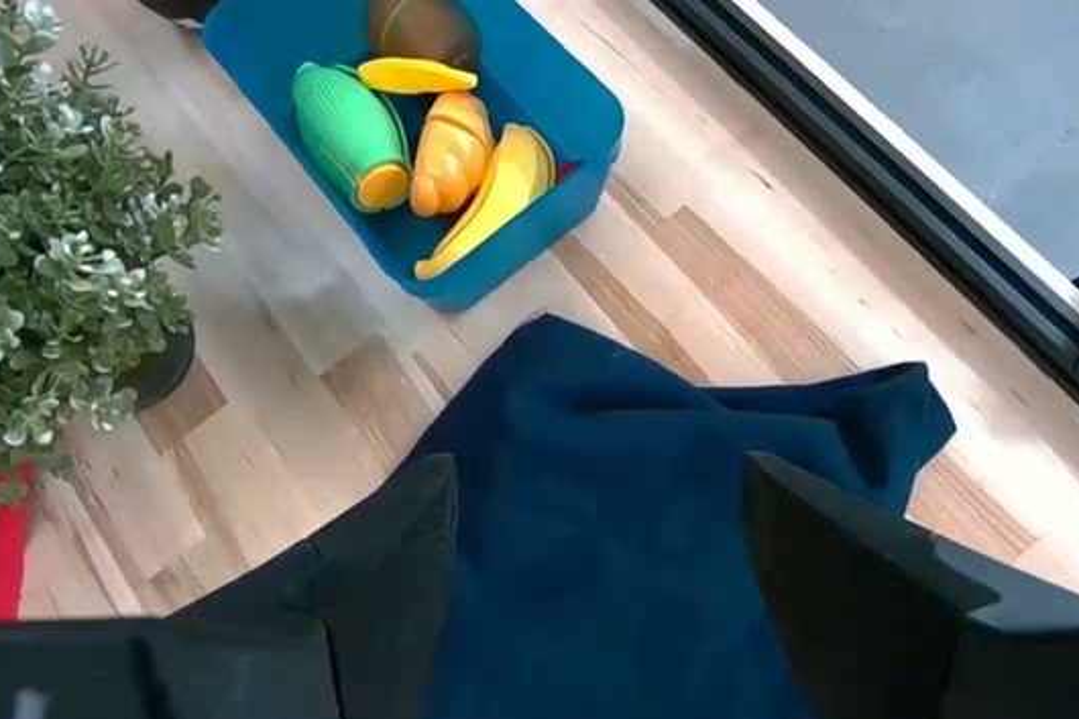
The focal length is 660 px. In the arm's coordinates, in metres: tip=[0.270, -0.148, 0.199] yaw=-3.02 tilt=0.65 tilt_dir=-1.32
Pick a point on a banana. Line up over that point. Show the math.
Banana: pixel (520, 172)
Spot straight below the gripper: (609, 531)
Error right in the image: about -0.040 m
Error up in the image: about 0.171 m
Image right, in the arm's axes = (cos(yaw), sin(yaw)) = (cos(-3.02), sin(-3.02)) = (-0.993, -0.121)
Image up, in the arm's axes = (-sin(yaw), cos(yaw)) = (0.121, -0.993)
Move = error right * image right + error up * image up = -0.040 * (-0.993, -0.121) + 0.171 * (0.121, -0.993) = (0.060, -0.165) m
Target = tip + move = (0.270, -0.148) + (0.060, -0.165) = (0.330, -0.313) m
Distance to move = sqrt(0.060^2 + (-0.165)^2) = 0.176 m
Already lined up (within 0.02 m)? 0.176 >= 0.02, so no
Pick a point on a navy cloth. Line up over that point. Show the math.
Navy cloth: pixel (605, 638)
Spot straight below the gripper: (609, 531)
Error right in the image: about -0.003 m
Error up in the image: about -0.046 m
Image right, in the arm's axes = (cos(yaw), sin(yaw)) = (cos(-3.02), sin(-3.02)) = (-0.993, -0.121)
Image up, in the arm's axes = (-sin(yaw), cos(yaw)) = (0.121, -0.993)
Move = error right * image right + error up * image up = -0.003 * (-0.993, -0.121) + (-0.046) * (0.121, -0.993) = (-0.003, 0.046) m
Target = tip + move = (0.270, -0.148) + (-0.003, 0.046) = (0.267, -0.102) m
Distance to move = sqrt((-0.003)^2 + 0.046^2) = 0.046 m
Already lined up (within 0.02 m)? 0.046 >= 0.02, so no
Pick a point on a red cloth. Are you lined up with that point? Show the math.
Red cloth: pixel (5, 567)
Spot straight below the gripper: (609, 531)
Error right in the image: about -0.292 m
Error up in the image: about -0.018 m
Image right, in the arm's axes = (cos(yaw), sin(yaw)) = (cos(-3.02), sin(-3.02)) = (-0.993, -0.121)
Image up, in the arm's axes = (-sin(yaw), cos(yaw)) = (0.121, -0.993)
Move = error right * image right + error up * image up = -0.292 * (-0.993, -0.121) + (-0.018) * (0.121, -0.993) = (0.288, 0.053) m
Target = tip + move = (0.270, -0.148) + (0.288, 0.053) = (0.558, -0.095) m
Distance to move = sqrt(0.288^2 + 0.053^2) = 0.293 m
Lined up (within 0.02 m)? 0.293 >= 0.02, so no
